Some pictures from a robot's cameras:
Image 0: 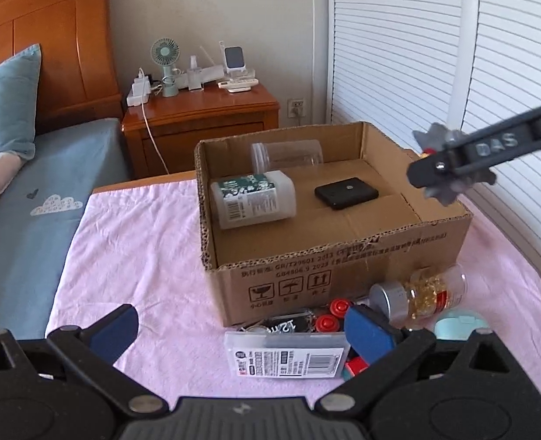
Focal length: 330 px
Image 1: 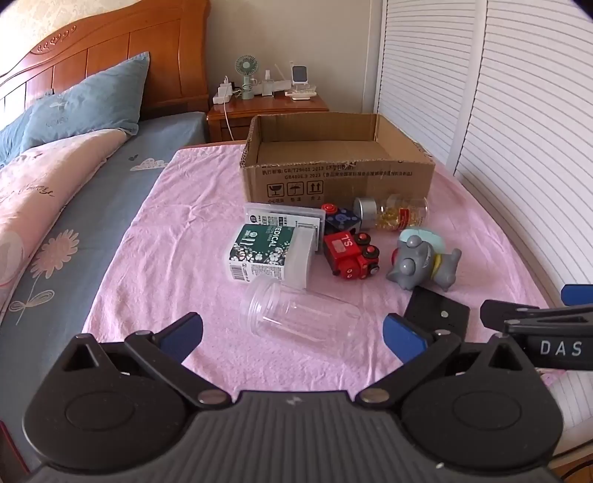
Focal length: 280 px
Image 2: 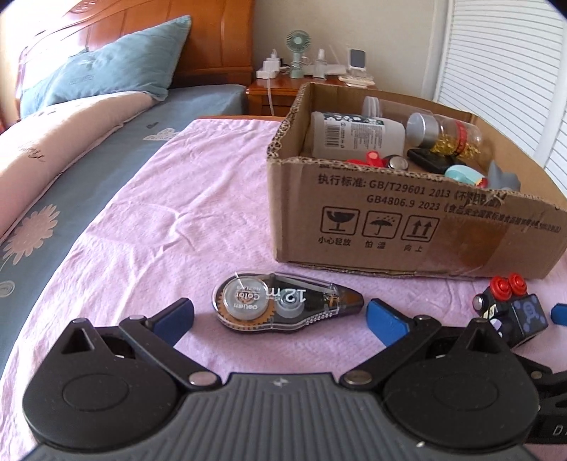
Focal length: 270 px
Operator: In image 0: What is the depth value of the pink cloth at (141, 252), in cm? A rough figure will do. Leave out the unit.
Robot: 35
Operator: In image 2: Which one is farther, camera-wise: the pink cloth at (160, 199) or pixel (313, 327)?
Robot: pink cloth at (160, 199)
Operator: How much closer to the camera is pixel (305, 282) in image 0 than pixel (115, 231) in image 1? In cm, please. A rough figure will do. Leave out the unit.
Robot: 22
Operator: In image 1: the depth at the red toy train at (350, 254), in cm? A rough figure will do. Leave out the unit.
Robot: 27
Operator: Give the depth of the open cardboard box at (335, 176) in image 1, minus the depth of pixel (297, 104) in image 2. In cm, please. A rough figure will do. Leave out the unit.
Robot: 11
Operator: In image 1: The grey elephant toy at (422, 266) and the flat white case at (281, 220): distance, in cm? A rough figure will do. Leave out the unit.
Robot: 15
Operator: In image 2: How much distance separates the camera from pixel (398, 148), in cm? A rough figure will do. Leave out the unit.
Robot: 21
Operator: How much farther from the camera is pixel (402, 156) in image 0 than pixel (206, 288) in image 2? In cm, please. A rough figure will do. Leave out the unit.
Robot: 22
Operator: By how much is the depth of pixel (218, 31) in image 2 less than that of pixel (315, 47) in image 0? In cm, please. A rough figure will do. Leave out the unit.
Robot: 45
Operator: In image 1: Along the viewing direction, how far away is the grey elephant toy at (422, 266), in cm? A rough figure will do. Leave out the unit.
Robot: 25
